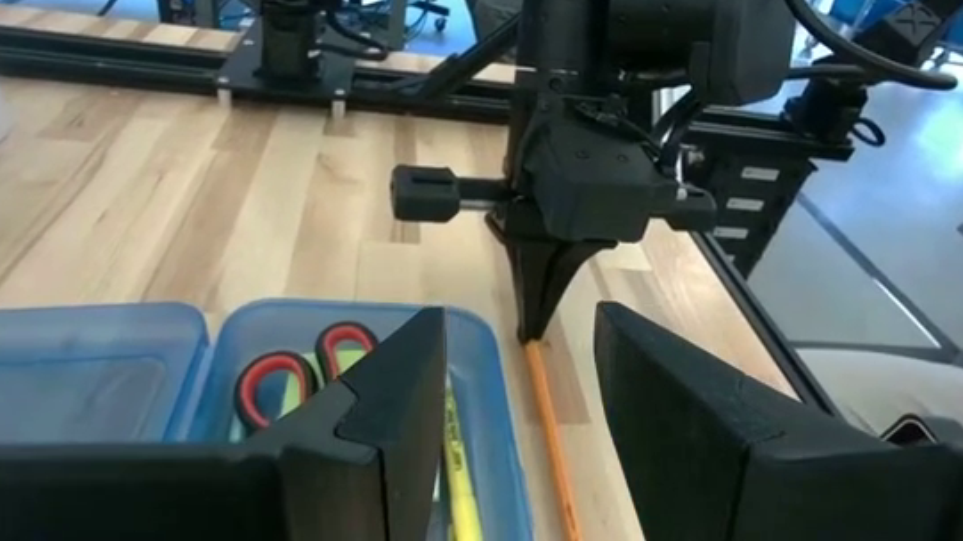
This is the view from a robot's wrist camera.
Q1. Where's the orange pencil seen at (534, 358) relative to you, gripper frame, all three ways in meters?
A1. 0.030 right, 0.136 down, 0.204 forward

Q2. Forward distance along the tool axis, fingertips to the yellow pencil seen at (463, 499) in meters? Digits only.
A2. 0.103

Q3. left or right of the gripper, the yellow pencil seen at (463, 499)?
A3. left

Q4. Please tell me how far I should go up or down in the gripper's own frame to center on the yellow pencil seen at (463, 499). Answer in meters.
A4. 0.145 down

